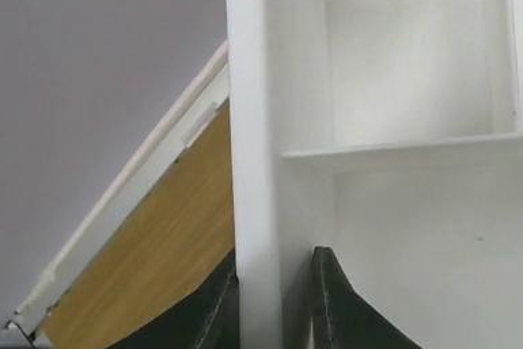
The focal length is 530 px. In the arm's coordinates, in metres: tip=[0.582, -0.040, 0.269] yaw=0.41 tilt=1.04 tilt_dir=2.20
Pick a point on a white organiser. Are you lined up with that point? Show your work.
White organiser: at (482, 49)
Going straight down, the gripper lands at: (318, 259)
Error right in the picture ≈ 0.055 m
Error up in the picture ≈ 0.067 m
Picture right, in the arm's axes = (cos(yaw), sin(yaw)) = (cos(0.41), sin(0.41)) = (0.917, 0.399)
Picture up, in the arm's axes = (-sin(yaw), cos(yaw)) = (-0.399, 0.917)
Move = error right * picture right + error up * picture up = 0.055 * (0.917, 0.399) + 0.067 * (-0.399, 0.917) = (0.024, 0.083) m
Goal = tip + move = (0.582, -0.040) + (0.024, 0.083) = (0.606, 0.043) m
Length of the move = sqrt(0.024^2 + 0.083^2) = 0.086 m
Lined up (within 0.02 m)? 0.086 >= 0.02, so no
